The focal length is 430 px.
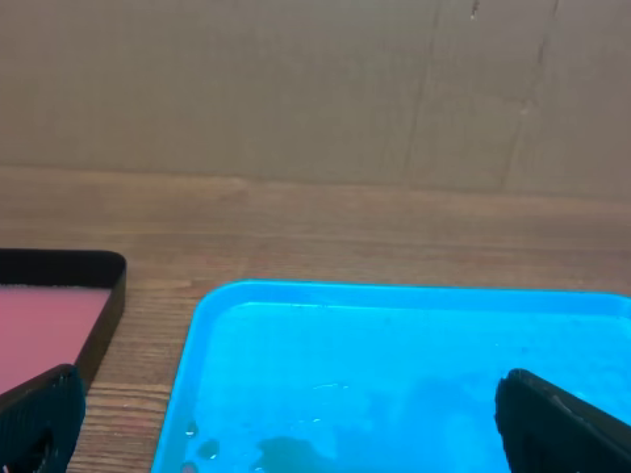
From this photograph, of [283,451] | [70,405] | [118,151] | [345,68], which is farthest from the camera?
[118,151]

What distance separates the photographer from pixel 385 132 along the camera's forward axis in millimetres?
596

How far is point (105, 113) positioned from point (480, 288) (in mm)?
519

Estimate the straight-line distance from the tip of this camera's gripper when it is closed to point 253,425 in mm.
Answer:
195

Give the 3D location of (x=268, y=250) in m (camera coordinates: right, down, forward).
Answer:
(-0.050, 0.015, 0.450)

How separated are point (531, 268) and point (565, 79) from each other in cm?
27.8

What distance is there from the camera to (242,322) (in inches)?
13.65

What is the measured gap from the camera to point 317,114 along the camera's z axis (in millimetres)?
581

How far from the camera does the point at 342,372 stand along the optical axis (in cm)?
31.1

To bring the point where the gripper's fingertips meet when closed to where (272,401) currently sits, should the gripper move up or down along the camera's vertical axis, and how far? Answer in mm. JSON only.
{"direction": "down", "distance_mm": 76}

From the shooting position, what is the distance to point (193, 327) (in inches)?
12.47

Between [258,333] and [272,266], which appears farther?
[272,266]

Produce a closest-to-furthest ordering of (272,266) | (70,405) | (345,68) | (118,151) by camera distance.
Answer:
(70,405) → (272,266) → (345,68) → (118,151)

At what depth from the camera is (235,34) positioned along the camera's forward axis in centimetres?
52.9

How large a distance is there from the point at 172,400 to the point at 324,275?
198 mm

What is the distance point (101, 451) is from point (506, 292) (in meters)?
0.345

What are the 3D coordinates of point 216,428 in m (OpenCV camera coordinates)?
(-0.062, 0.120, 0.263)

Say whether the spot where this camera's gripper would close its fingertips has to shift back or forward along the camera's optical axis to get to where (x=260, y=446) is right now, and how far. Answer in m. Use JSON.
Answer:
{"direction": "forward", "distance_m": 0.160}

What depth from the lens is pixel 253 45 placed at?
0.536 meters

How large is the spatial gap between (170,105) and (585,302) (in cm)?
53.0

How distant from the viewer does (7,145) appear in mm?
586

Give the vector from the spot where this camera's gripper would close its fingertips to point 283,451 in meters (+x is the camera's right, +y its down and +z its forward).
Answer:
(-0.013, 0.095, 0.159)

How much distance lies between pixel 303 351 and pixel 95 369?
0.489 ft

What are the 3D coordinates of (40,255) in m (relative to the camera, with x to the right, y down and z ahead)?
(-0.229, 0.016, 0.340)

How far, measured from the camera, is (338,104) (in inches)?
22.65

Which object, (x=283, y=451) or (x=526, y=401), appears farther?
(x=283, y=451)
